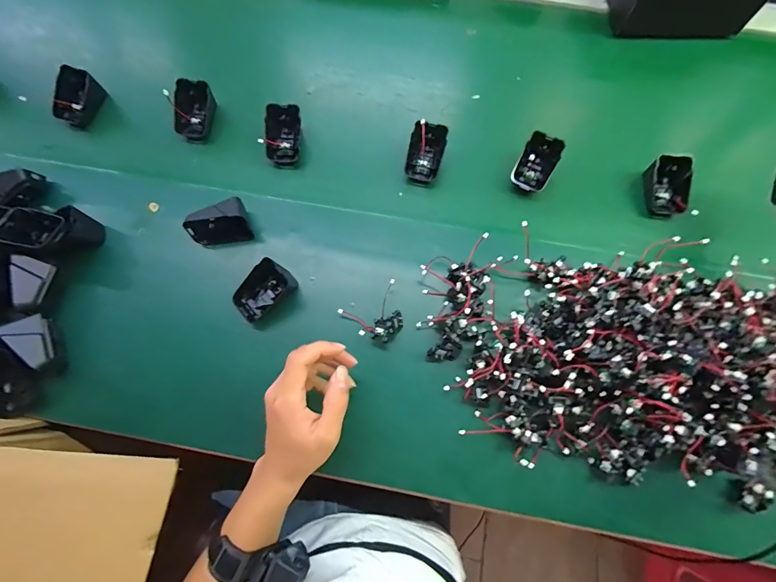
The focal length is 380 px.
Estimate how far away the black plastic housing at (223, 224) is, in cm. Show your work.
Endpoints: (187, 233), (247, 212)
Real span ≈ 7.4 cm
Apparent span = √((247 - 187)² + (233 - 212)²) = 64 px
Distance from the camera = focal length · real span / apparent span = 380 · 7.4 / 64 = 43.9 cm
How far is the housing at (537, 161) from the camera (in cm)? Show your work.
Endpoints: (551, 136), (523, 191)
Real span ≈ 7.5 cm
Apparent span = √((551 - 523)² + (191 - 136)²) = 62 px
Distance from the camera = focal length · real span / apparent span = 380 · 7.5 / 62 = 46.0 cm
